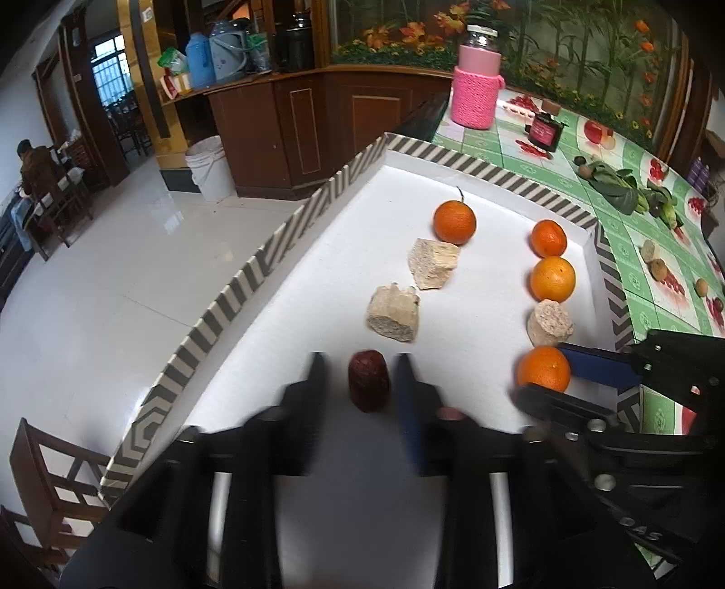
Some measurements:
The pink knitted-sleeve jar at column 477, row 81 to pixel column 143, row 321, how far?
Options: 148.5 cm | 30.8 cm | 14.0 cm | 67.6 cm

148.5 cm

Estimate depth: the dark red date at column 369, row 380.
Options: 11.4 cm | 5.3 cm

11.4 cm

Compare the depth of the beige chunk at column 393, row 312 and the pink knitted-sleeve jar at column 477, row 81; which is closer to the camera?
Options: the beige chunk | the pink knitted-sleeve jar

the beige chunk

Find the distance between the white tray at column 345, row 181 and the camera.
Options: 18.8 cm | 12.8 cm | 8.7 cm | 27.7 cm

18.8 cm

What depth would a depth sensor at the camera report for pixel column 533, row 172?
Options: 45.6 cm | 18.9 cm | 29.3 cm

29.3 cm

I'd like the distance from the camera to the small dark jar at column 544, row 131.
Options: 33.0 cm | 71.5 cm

33.0 cm

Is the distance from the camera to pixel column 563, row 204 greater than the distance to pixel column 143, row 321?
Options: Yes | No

No

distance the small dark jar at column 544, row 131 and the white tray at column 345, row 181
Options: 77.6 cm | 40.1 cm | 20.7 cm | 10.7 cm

40.1 cm

